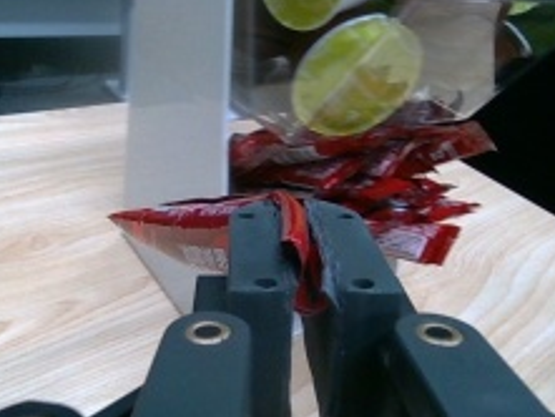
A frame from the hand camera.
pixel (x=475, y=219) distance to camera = 48 cm
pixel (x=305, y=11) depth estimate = 20 cm
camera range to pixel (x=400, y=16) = 17 cm
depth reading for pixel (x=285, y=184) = 26 cm
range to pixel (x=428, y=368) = 7 cm
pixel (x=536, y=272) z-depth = 43 cm
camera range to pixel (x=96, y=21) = 179 cm
